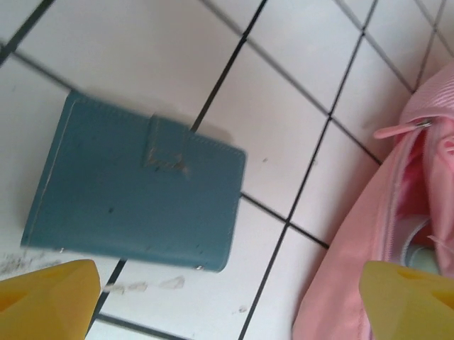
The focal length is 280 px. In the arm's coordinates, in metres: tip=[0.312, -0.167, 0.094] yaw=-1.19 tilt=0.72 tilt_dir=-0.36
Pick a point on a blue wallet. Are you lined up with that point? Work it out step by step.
Blue wallet: pixel (135, 187)
Where the gripper would land, going straight down: (167, 241)
Gap right in the image: about -0.017 m
Gap up in the image: about 0.028 m
Image right, in the arm's axes = (cos(yaw), sin(yaw)) = (cos(-1.19), sin(-1.19)) = (0.372, -0.928)
Image up, in the arm's axes = (-sin(yaw), cos(yaw)) = (0.928, 0.372)
Move = gap right * image right + gap up * image up = -0.017 * (0.372, -0.928) + 0.028 * (0.928, 0.372) = (0.020, 0.026) m
New position = tip + move = (0.312, -0.167) + (0.020, 0.026) = (0.332, -0.141) m
Distance to move = sqrt(0.020^2 + 0.026^2) = 0.033 m
Lined up (within 0.02 m)? 0.033 >= 0.02, so no
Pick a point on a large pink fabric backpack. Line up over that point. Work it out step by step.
Large pink fabric backpack: pixel (407, 197)
Where the gripper would land, going straight down: (167, 241)
Gap right in the image: about 0.207 m
Gap up in the image: about 0.019 m
Image right, in the arm's axes = (cos(yaw), sin(yaw)) = (cos(-1.19), sin(-1.19)) = (0.372, -0.928)
Image up, in the arm's axes = (-sin(yaw), cos(yaw)) = (0.928, 0.372)
Move = gap right * image right + gap up * image up = 0.207 * (0.372, -0.928) + 0.019 * (0.928, 0.372) = (0.095, -0.185) m
New position = tip + move = (0.312, -0.167) + (0.095, -0.185) = (0.407, -0.352) m
Distance to move = sqrt(0.095^2 + (-0.185)^2) = 0.208 m
Lined up already (within 0.02 m)? 0.208 >= 0.02, so no
